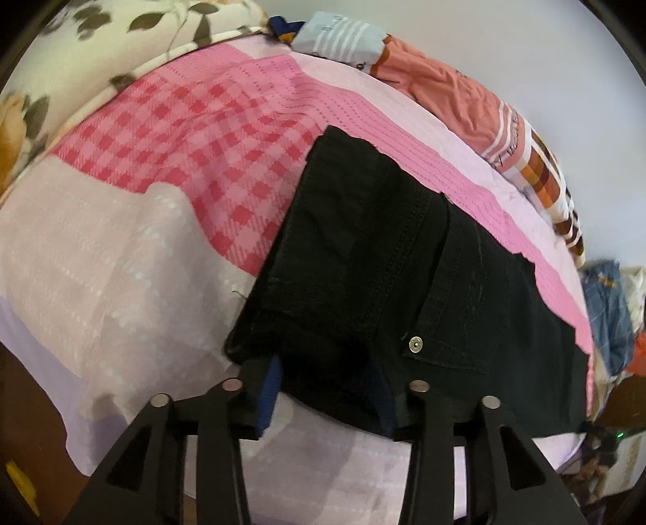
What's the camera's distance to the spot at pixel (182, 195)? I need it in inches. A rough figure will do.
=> 5 in.
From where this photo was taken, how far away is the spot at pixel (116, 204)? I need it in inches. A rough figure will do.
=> 5 in.
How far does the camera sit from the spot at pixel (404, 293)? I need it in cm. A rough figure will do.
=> 14 cm.
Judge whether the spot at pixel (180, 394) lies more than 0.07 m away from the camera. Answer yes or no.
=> Yes.
